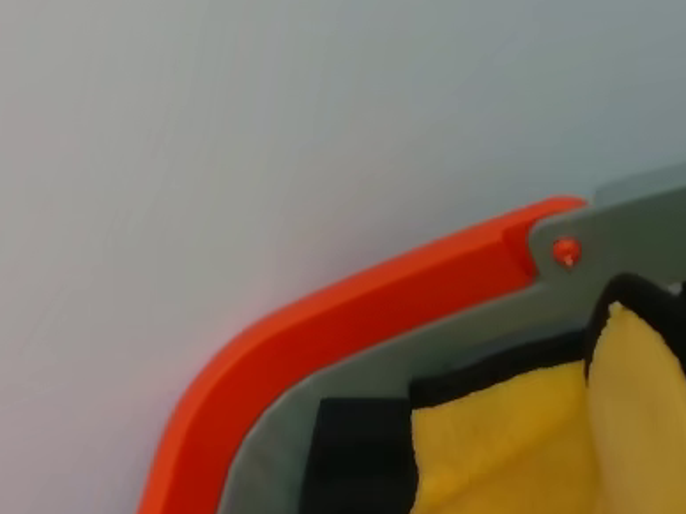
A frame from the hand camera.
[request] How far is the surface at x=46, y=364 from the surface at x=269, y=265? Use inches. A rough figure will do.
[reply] approx. 3 inches
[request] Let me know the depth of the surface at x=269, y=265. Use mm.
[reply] approx. 352 millimetres
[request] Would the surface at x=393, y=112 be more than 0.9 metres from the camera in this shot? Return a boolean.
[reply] false
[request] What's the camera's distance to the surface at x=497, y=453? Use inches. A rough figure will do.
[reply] approx. 12 inches
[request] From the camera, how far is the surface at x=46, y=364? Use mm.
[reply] approx. 331 millimetres
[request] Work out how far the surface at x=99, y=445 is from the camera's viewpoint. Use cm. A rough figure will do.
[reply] approx. 35 centimetres
